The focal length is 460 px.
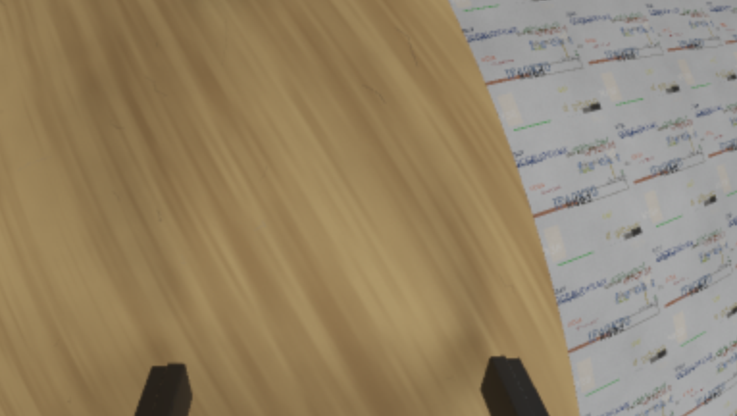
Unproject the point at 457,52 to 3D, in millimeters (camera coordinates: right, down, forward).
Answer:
(34, -59, 167)

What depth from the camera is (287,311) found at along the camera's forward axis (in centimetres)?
14.9

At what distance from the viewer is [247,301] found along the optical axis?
0.486 ft

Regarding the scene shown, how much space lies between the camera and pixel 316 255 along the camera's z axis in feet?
0.499

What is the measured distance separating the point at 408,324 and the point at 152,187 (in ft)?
0.331

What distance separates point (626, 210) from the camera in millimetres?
164

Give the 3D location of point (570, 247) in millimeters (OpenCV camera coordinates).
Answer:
(75, 13, 160)

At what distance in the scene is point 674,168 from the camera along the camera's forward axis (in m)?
0.170

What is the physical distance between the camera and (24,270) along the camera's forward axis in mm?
142

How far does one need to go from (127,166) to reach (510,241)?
0.458ft

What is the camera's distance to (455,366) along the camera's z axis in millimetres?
151

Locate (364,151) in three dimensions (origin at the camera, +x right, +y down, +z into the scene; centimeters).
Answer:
(-0.1, -2.0, 15.9)

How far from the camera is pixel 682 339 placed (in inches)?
6.28

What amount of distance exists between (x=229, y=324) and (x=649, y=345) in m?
0.162

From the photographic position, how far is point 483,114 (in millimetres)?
165
